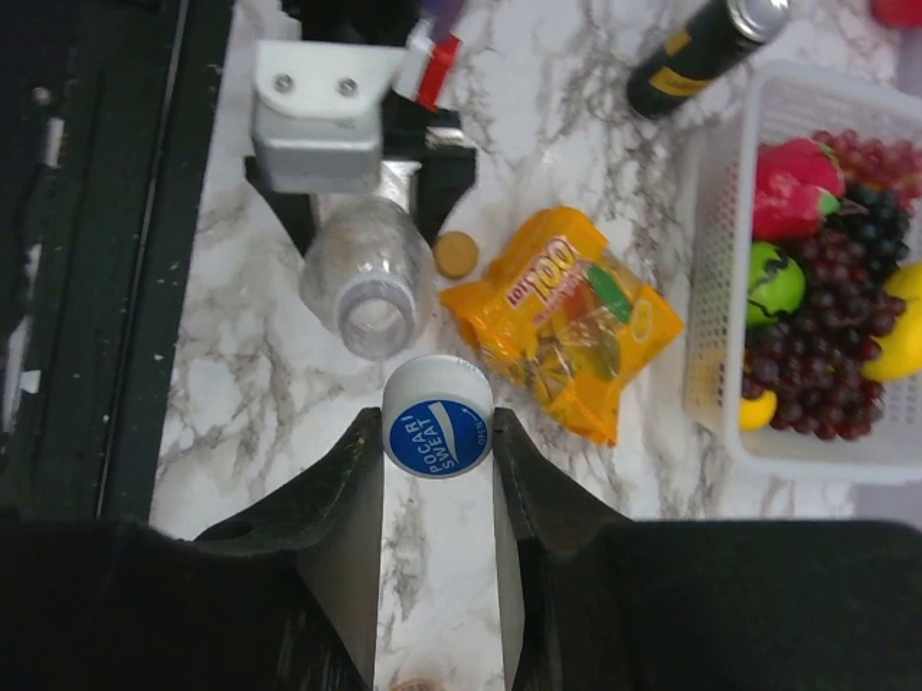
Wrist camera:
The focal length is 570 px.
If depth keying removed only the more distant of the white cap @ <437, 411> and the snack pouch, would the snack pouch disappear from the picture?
yes

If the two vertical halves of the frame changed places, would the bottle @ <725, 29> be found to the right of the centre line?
no

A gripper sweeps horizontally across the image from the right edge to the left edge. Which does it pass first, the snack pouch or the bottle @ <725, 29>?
the bottle

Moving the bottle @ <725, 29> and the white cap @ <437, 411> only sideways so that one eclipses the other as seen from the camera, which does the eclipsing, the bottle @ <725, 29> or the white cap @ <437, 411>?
the white cap

